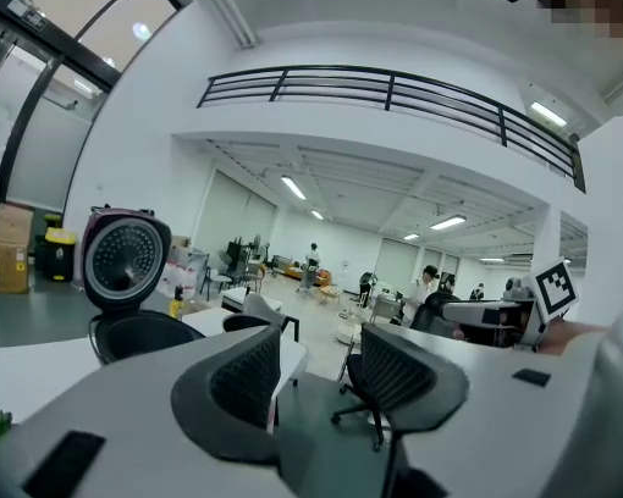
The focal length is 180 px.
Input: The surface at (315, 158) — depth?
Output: 2.73 m
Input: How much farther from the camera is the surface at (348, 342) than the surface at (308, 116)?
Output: 1.23 m
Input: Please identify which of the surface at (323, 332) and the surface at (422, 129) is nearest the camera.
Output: the surface at (422, 129)
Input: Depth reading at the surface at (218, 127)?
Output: 2.03 m
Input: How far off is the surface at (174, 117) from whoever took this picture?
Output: 2.19 m
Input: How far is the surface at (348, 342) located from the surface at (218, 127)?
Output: 3.82 m
